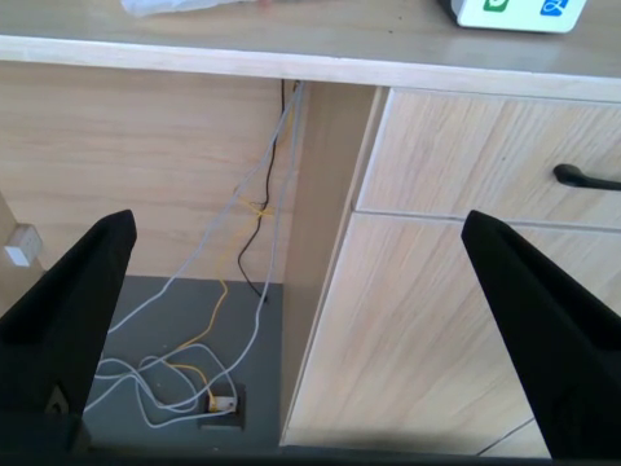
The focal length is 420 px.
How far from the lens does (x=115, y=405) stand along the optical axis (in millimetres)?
1102

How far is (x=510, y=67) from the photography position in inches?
11.75

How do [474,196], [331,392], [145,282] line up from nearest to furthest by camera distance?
[474,196] < [331,392] < [145,282]

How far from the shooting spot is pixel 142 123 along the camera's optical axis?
0.952 meters

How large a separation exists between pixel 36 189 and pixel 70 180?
4.36 inches

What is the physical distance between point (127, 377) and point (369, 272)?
96.2 cm

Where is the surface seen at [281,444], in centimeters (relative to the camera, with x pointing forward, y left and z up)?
(101.4, 6.9, -50.4)

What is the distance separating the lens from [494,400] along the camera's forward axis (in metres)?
0.739

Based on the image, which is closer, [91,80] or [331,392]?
[331,392]

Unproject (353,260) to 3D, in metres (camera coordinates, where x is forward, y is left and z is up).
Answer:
(0.442, -0.044, -0.029)

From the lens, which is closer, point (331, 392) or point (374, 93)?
point (374, 93)

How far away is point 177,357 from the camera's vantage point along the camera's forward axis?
1.200m

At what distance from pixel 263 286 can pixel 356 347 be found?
31.70 inches

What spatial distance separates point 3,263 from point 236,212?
2.128 feet

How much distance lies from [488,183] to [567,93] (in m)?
0.085

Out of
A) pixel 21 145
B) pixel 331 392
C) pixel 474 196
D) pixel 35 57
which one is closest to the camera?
pixel 35 57

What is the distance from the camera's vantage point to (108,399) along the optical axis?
1.112 meters

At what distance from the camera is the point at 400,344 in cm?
58.6

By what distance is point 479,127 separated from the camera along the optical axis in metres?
0.322

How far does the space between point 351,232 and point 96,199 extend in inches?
37.16

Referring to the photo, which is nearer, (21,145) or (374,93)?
(374,93)

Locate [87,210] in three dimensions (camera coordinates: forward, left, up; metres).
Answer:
(1.149, 0.617, 0.062)

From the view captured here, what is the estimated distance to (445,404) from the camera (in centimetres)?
75.0
